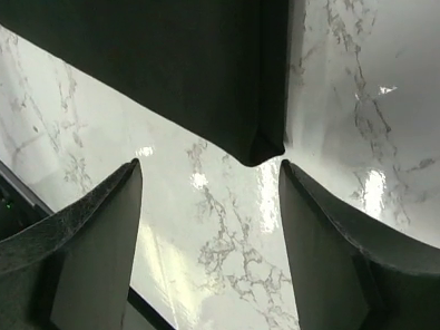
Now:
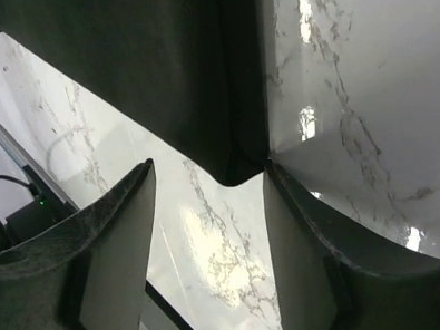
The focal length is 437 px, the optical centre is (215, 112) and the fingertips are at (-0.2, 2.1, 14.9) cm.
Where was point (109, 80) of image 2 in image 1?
[129, 71]
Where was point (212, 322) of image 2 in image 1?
[194, 314]
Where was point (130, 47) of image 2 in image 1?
[158, 40]
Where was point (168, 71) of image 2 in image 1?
[200, 61]
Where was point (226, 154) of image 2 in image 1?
[250, 137]
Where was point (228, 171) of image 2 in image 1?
[251, 152]
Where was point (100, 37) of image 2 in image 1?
[126, 29]
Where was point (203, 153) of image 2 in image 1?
[227, 137]
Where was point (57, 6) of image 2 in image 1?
[79, 0]
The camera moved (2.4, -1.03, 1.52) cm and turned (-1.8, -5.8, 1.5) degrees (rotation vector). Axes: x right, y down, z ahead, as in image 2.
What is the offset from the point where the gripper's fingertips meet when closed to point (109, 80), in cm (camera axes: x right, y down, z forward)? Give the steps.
Match in image 1: (129, 71)
Lens distortion: small
With the camera's turn undone = (129, 71) rotated by (1.8, 5.8, -1.5) degrees = (173, 59)
Parallax in x = 173 - 109 = 64 px
Pixels from centre = 173 - 215 = -42 px
Depth = (focal length * move right - pixels from centre * move ahead) / parallax = (437 * 2.4 - (-42) * 1.52) / 64 = (1048.8 - (-63.84)) / 64 = 1112.64 / 64 = 17.4 cm
Right of the camera = (x - centre x) * depth / focal length = (109 - 215) * 17.4 / 437 = -4.2 cm
Down from the camera = (y - centre y) * depth / focal length = (80 - 112) * 17.4 / 437 = -1.3 cm
From the fingertips = (right, down, depth) - fingertips = (-4.2, -1.3, 17.4) - (-0.2, 2.1, 14.9) = (-4.0, -3.4, 2.5) cm
Between the fingers? no
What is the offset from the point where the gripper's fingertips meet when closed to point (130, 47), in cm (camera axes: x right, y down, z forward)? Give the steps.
Match in image 1: (158, 40)
Lens distortion: small
With the camera's turn undone = (158, 40) rotated by (1.8, 5.8, -1.5) degrees = (200, 27)
Parallax in x = 200 - 130 = 70 px
Pixels from centre = 200 - 215 = -15 px
Depth = (focal length * move right - pixels from centre * move ahead) / parallax = (437 * 2.4 - (-15) * 1.52) / 70 = (1048.8 - (-22.8)) / 70 = 1071.6 / 70 = 15.3 cm
Right of the camera = (x - centre x) * depth / focal length = (130 - 215) * 15.3 / 437 = -3.0 cm
Down from the camera = (y - centre y) * depth / focal length = (47 - 112) * 15.3 / 437 = -2.3 cm
From the fingertips = (right, down, depth) - fingertips = (-3.0, -2.3, 15.3) - (-0.2, 2.1, 14.9) = (-2.8, -4.4, 0.4) cm
Between the fingers? no
